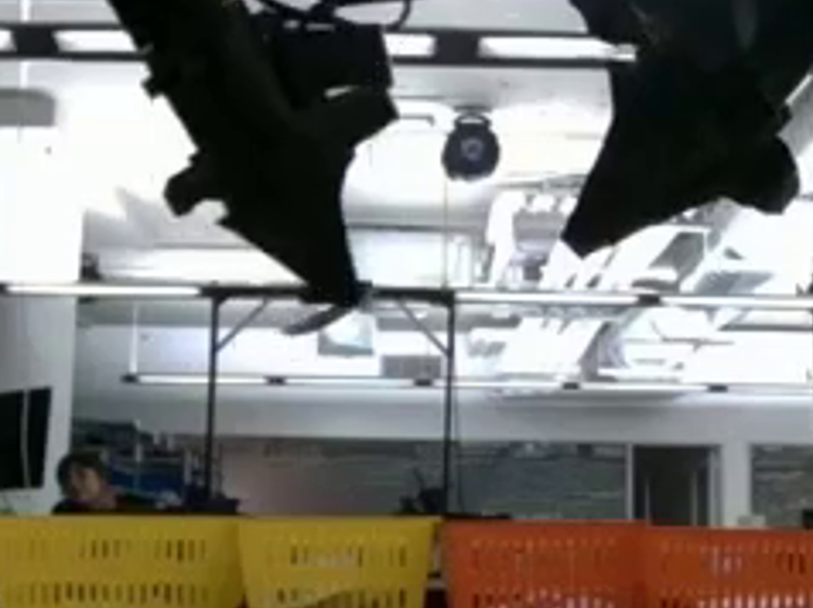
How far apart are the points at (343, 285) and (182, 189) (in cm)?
10.3
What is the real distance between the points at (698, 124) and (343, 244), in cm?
19.8
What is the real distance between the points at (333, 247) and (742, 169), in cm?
20.6
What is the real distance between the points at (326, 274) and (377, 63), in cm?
10.8
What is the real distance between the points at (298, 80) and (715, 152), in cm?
20.1
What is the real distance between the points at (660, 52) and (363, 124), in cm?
12.7
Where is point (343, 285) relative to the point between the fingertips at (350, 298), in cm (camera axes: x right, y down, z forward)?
-0.3, -0.6, -1.0
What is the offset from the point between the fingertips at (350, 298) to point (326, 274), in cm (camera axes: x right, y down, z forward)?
-1.1, -1.0, -1.8
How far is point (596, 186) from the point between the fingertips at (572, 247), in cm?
2.9
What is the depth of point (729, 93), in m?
0.448
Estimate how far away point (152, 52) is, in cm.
52.0
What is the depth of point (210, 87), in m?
0.519
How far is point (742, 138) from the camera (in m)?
0.493
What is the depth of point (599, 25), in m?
0.519
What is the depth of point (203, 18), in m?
0.510
